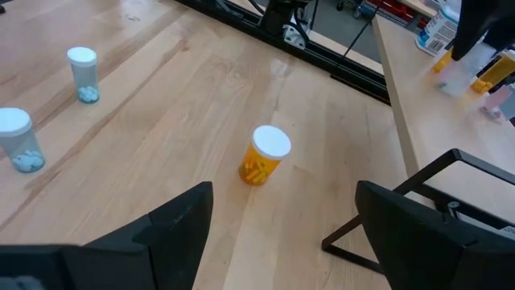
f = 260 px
| d(the white cap at (270, 140), the bottle at (18, 141)) (metres) | 0.223 |
| measured depth of the white cap at (270, 140) (metres) | 0.287 |
| the white cap at (270, 140) est. width (metres) | 0.044 |
| distance from camera to the bottle at (18, 141) (metres) | 0.211 |
